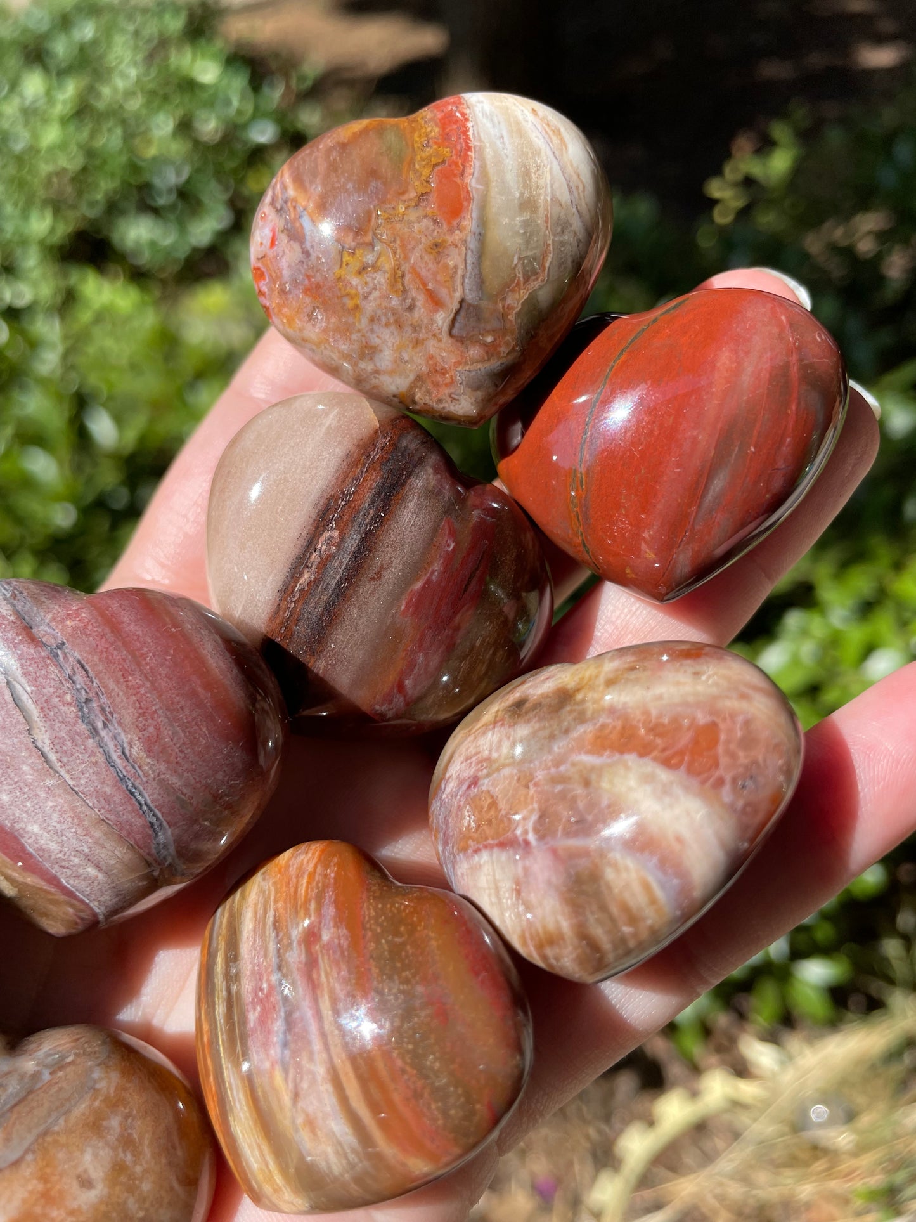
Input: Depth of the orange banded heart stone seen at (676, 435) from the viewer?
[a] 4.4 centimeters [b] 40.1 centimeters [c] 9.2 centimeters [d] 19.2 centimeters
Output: d
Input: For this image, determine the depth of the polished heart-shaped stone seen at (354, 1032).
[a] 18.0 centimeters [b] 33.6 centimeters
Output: a
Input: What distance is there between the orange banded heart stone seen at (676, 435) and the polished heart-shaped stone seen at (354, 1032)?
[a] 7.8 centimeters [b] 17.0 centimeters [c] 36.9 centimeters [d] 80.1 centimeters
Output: a
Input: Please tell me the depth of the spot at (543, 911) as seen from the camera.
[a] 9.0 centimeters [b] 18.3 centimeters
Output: b
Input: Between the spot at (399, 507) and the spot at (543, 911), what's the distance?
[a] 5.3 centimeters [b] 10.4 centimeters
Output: a
